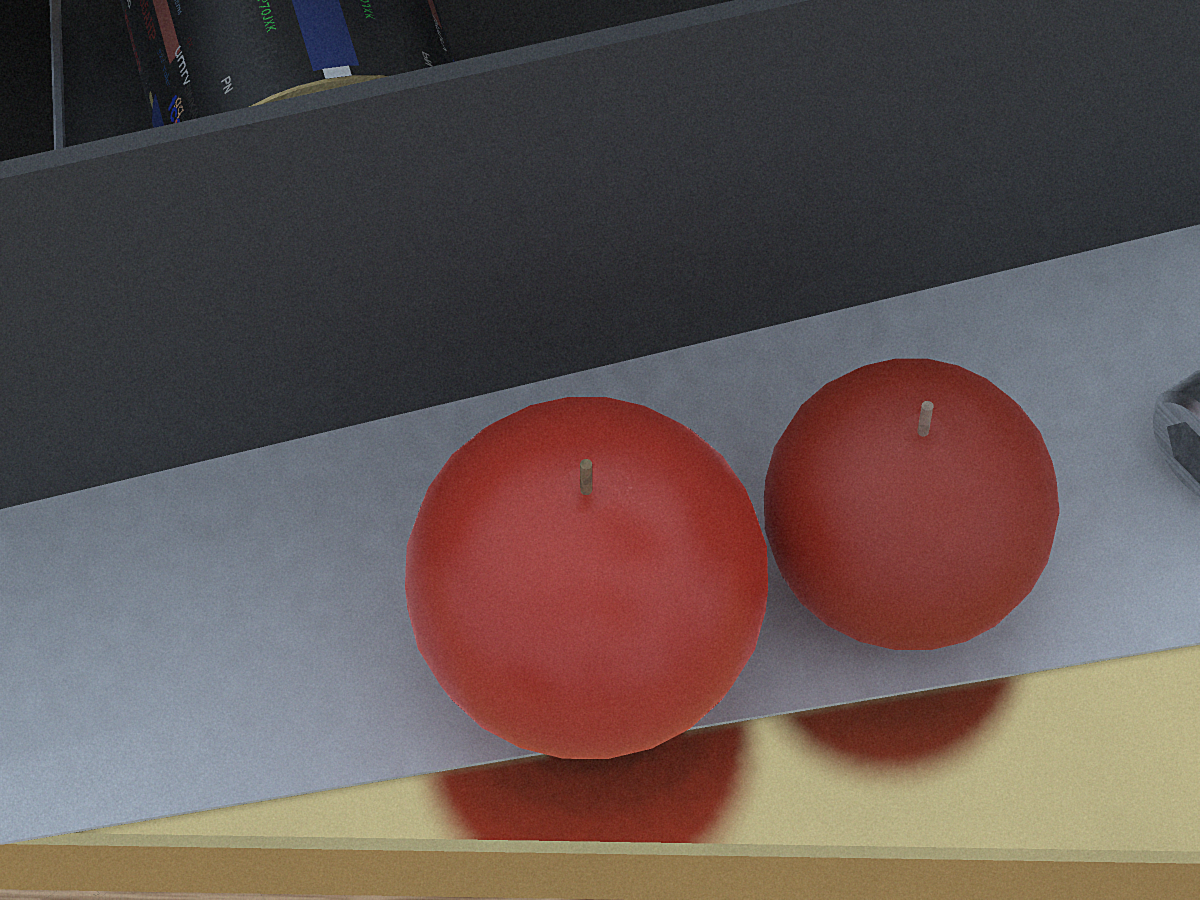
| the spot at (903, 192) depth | 690 millimeters |
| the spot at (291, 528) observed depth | 691 millimeters |
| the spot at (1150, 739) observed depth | 663 millimeters |
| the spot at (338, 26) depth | 674 millimeters |
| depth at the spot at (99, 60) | 763 millimeters |
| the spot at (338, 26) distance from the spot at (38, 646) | 158 millimeters |
